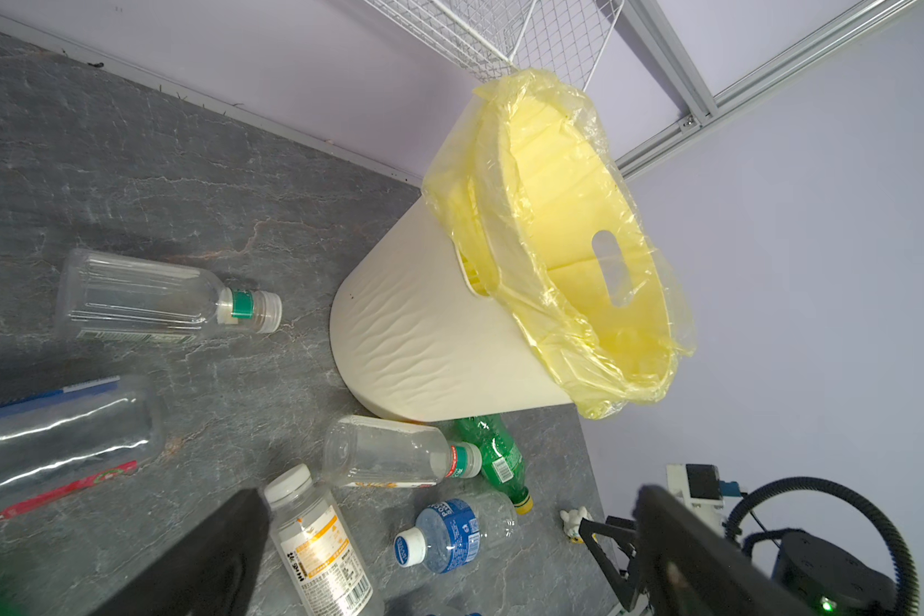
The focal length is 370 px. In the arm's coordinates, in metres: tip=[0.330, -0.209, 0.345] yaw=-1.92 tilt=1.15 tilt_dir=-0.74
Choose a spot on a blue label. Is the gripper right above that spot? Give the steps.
Blue label: pixel (460, 519)
Going straight down, the gripper lands at: (176, 534)
Gap right in the image ≈ 0.263 m
Gap up in the image ≈ 0.013 m
Image right, in the arm's axes = (cos(yaw), sin(yaw)) = (cos(-1.92), sin(-1.92)) = (-0.342, -0.940)
Image up, in the arm's axes = (-sin(yaw), cos(yaw)) = (0.940, -0.342)
Move = gap right × image right + gap up × image up = 0.263 × (-0.342, -0.940) + 0.013 × (0.940, -0.342) = (-0.078, -0.252) m
Target = tip + move = (0.330, -0.209) + (-0.078, -0.252) = (0.252, -0.461) m
Distance to move = √((-0.078)² + (-0.252)²) = 0.264 m
Lined up (within 0.02 m)? 0.264 ≥ 0.02, so no
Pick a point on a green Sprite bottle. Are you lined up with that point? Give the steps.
Green Sprite bottle: pixel (482, 430)
Going straight down, the gripper lands at: (176, 534)
Gap right in the image ≈ 0.316 m
Gap up in the image ≈ 0.114 m
Image right, in the arm's axes = (cos(yaw), sin(yaw)) = (cos(-1.92), sin(-1.92)) = (-0.342, -0.940)
Image up, in the arm's axes = (-sin(yaw), cos(yaw)) = (0.940, -0.342)
Move = gap right × image right + gap up × image up = 0.316 × (-0.342, -0.940) + 0.114 × (0.940, -0.342) = (-0.001, -0.336) m
Target = tip + move = (0.330, -0.209) + (-0.001, -0.336) = (0.329, -0.545) m
Distance to move = √((-0.001)² + (-0.336)²) = 0.336 m
Lined up (within 0.02 m)? 0.336 ≥ 0.02, so no
